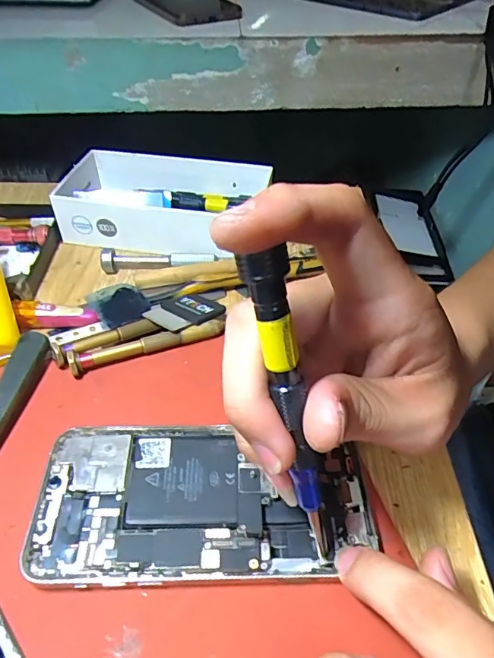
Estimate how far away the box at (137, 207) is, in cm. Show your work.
Endpoints: (64, 176), (257, 193)
Real size ≈ 15.0 cm
Size in the image = √((257 − 64)² + (193 − 176)²) = 194 px
Focal length ≈ 480 px
Depth = focal length × real size / size in the image = 480 × 15.0 / 194 = 37.1 cm
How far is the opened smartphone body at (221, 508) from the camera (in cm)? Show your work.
Endpoints: (29, 526), (376, 526)
Real size ≈ 15.4 cm
Size in the image = 376 − 29 = 347 px
Depth = focal length × real size / size in the image = 480 × 15.4 / 347 = 21.3 cm
